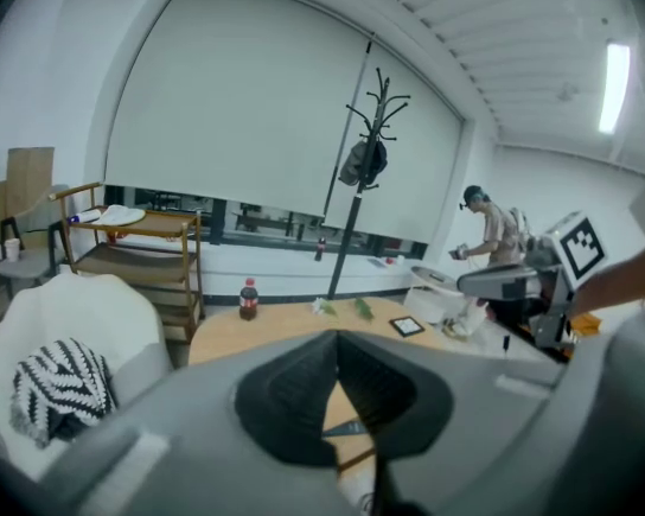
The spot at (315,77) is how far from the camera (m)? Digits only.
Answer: 0.965
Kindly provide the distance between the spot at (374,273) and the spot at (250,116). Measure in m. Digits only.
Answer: 1.681
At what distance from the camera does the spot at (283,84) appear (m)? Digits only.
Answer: 0.923
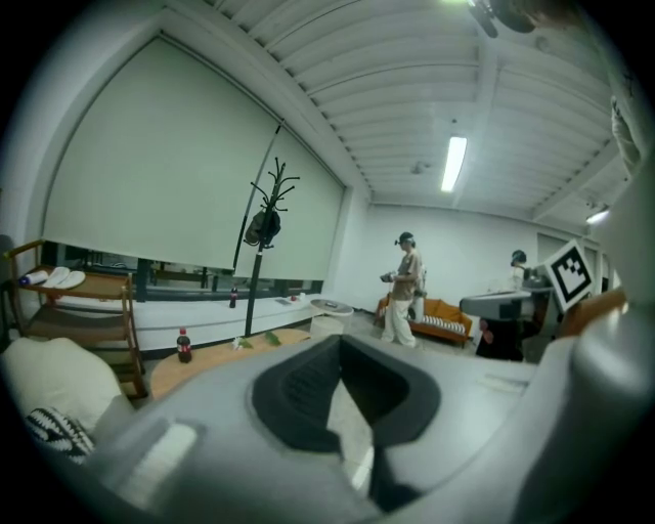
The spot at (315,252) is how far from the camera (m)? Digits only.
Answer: 2.533
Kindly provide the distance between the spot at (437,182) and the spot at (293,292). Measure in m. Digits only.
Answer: 3.250
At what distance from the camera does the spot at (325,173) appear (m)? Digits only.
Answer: 2.409
